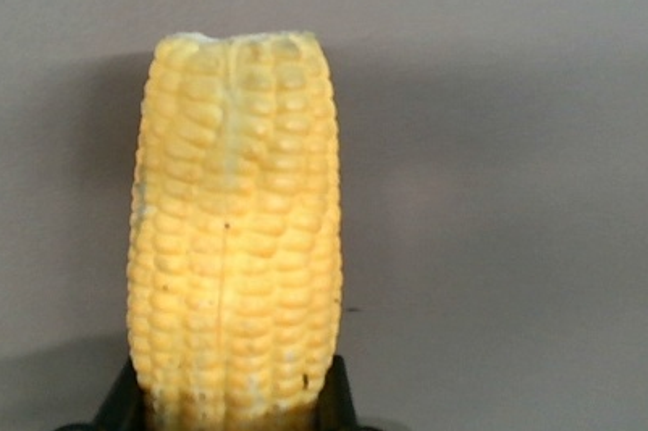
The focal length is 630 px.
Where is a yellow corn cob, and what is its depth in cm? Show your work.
Location: (235, 241)
Edges: (130, 290), (340, 290)
Span in pixels = 340 - 130 = 210 px
True span ≈ 4.5 cm
Distance from the camera = focal length · true span / span in pixels = 630 · 4.5 / 210 = 13.5 cm
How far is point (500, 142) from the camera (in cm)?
17.9
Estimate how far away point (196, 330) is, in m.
0.127
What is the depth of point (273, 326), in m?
0.128
